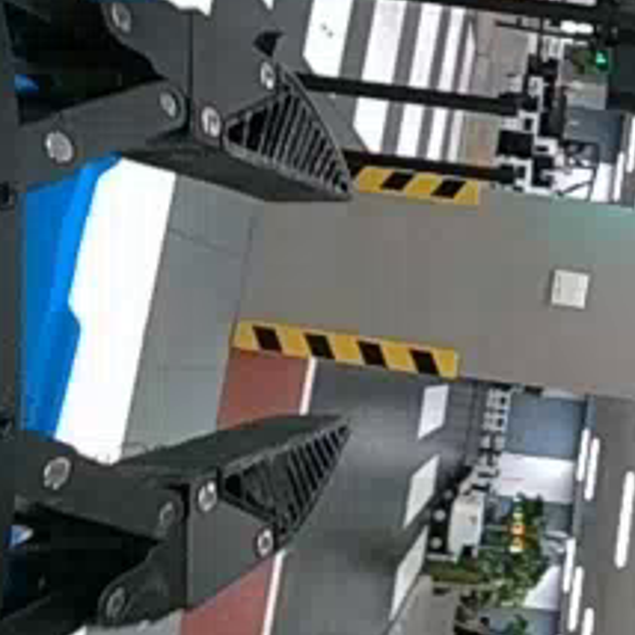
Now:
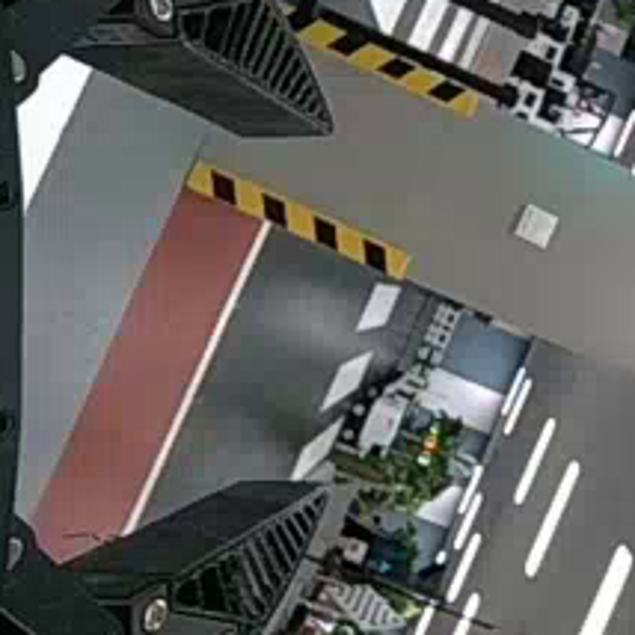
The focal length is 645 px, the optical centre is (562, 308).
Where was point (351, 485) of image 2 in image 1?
[451, 593]
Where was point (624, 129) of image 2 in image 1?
[616, 172]
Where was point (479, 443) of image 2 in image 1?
[564, 516]
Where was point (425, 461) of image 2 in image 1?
[518, 549]
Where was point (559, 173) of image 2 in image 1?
[572, 232]
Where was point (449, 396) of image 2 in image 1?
[522, 477]
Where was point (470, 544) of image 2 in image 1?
[584, 621]
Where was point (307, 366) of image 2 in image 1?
[380, 486]
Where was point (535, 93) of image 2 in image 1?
[524, 165]
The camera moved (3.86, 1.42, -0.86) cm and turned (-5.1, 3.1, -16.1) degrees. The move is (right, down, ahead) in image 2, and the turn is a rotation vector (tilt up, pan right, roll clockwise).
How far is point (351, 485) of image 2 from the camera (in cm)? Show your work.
In image 1: (451, 593)
Lens distortion: small
Corrected for the turn = (451, 593) rotated by (5.1, -3.1, 16.1) degrees = (353, 486)
Shift in x = 353 − 351 = 2 px, too small to triangulate
Depth ≈ 725.1 cm
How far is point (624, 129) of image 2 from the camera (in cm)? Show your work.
In image 1: (616, 172)
Lens distortion: small
Corrected for the turn = (616, 172) rotated by (5.1, -3.1, 16.1) degrees = (626, 128)
Shift in x = 626 − 624 = 2 px, too small to triangulate
Depth ≈ 854.6 cm
